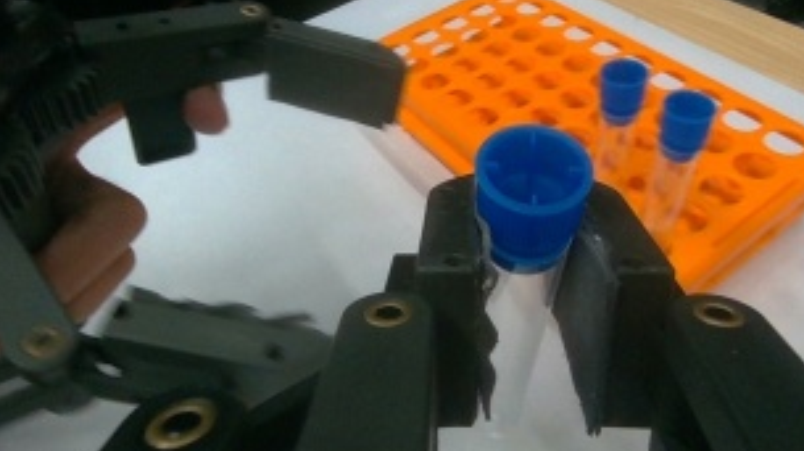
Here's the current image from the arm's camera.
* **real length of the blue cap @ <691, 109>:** 2.3 cm
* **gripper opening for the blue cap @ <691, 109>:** 1.4 cm
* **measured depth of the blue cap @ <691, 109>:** 17.6 cm
